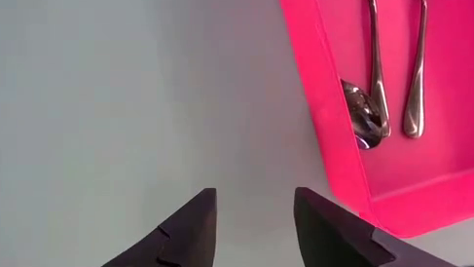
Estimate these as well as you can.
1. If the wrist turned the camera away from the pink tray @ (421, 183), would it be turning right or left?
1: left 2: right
1
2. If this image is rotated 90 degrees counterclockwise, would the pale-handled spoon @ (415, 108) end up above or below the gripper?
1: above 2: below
1
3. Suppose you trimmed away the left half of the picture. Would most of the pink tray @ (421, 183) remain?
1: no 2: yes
2
